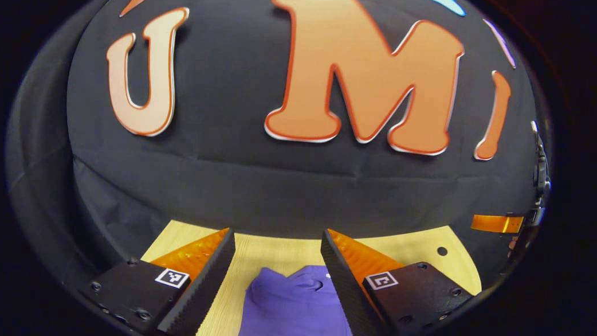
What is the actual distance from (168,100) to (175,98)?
0.015 metres

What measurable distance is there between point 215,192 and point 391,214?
0.494 metres

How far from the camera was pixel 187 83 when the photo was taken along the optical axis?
0.248 m

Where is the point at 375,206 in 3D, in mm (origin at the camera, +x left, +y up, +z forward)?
(-209, -116, 455)

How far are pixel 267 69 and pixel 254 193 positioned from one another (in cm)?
29.2

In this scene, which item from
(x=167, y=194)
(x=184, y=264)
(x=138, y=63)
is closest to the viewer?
(x=184, y=264)

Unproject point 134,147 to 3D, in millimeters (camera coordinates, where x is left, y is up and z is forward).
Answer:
(419, 57, 328)

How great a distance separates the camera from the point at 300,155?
34.5cm

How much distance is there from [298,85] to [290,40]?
9.0 cm

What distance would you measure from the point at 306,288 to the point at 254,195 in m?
0.325

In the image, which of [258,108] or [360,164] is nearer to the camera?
[258,108]

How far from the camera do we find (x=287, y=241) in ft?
1.877

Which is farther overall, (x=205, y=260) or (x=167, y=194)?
(x=167, y=194)

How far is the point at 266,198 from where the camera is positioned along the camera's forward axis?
0.408m

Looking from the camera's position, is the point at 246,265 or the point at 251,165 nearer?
the point at 251,165

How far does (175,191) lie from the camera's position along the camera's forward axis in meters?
0.405

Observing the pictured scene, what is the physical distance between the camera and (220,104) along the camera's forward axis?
0.283 m

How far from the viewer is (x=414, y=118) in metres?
0.275

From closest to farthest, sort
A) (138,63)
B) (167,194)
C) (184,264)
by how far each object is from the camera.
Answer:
(184,264) < (138,63) < (167,194)

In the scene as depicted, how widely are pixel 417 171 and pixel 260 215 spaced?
419 millimetres

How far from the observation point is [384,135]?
325mm

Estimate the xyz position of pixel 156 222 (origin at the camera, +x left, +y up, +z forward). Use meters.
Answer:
(0.522, -0.242, 0.508)

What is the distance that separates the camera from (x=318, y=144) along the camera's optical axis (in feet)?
1.092
